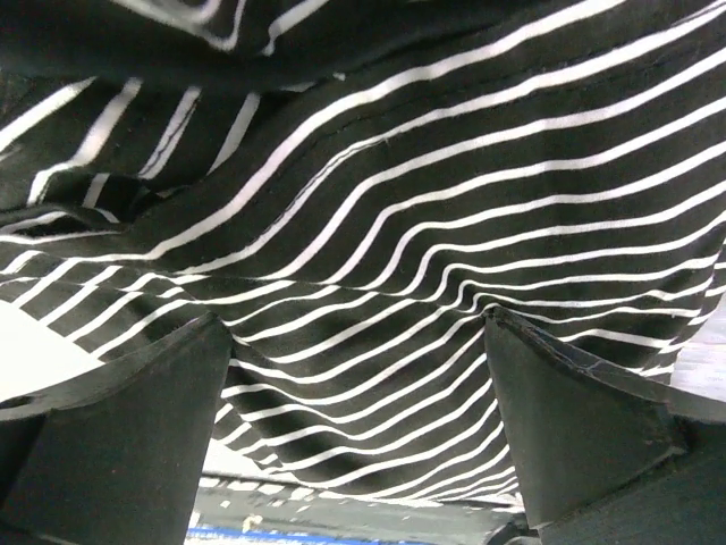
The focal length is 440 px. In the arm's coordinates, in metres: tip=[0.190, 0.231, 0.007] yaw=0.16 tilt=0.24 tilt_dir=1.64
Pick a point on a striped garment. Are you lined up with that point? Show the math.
Striped garment: pixel (528, 164)
Going straight down, the gripper lands at: (357, 323)
Gap right in the picture ≈ 0.043 m
Gap up in the picture ≈ 0.059 m
Picture right, in the arm's axes = (cos(yaw), sin(yaw)) = (cos(0.16), sin(0.16)) = (0.987, 0.159)
Picture up, in the arm's axes = (-sin(yaw), cos(yaw)) = (-0.159, 0.987)
Move = gap right * picture right + gap up * picture up = 0.043 * (0.987, 0.159) + 0.059 * (-0.159, 0.987) = (0.033, 0.065) m
Target = tip + move = (0.190, 0.231) + (0.033, 0.065) = (0.223, 0.296) m
Length of the move = sqrt(0.033^2 + 0.065^2) = 0.073 m
Lined up (within 0.02 m)? 0.073 >= 0.02, so no
